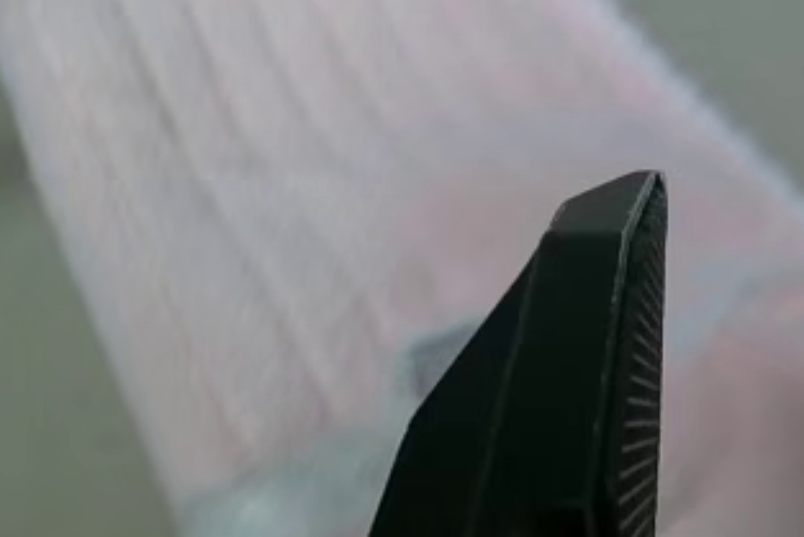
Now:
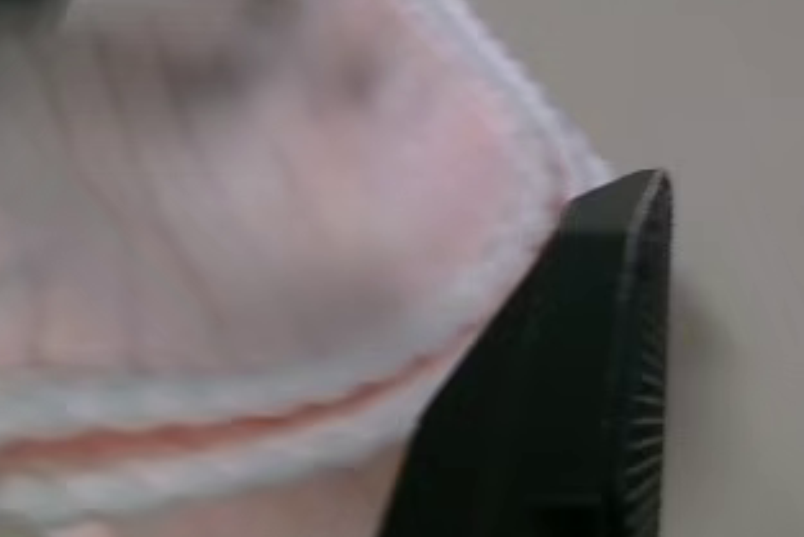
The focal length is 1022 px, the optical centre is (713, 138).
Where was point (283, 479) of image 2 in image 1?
hidden
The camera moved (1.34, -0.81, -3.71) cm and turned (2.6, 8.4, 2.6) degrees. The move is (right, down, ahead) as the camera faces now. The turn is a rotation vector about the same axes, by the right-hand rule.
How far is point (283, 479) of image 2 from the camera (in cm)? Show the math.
In image 1: hidden, so can't triangulate
Depth ≈ 15.5 cm
